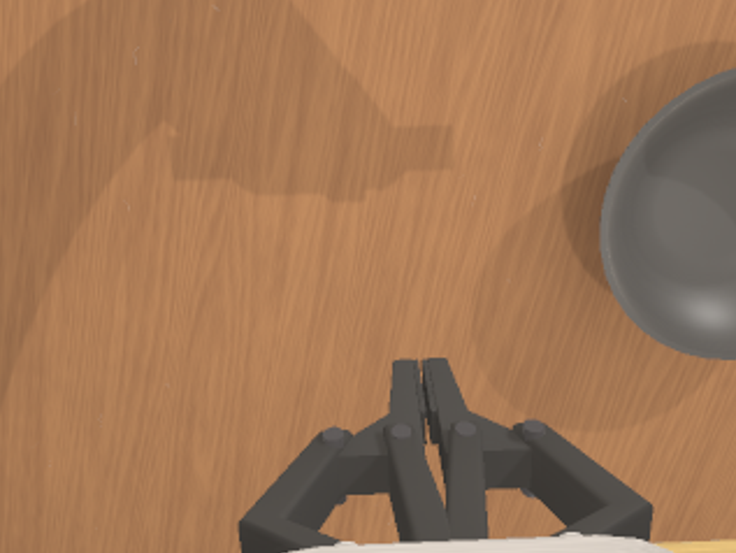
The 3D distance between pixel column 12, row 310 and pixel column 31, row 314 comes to 0.9cm.
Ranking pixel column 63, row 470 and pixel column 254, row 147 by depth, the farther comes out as pixel column 63, row 470.
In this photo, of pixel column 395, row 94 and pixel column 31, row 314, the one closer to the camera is pixel column 395, row 94.
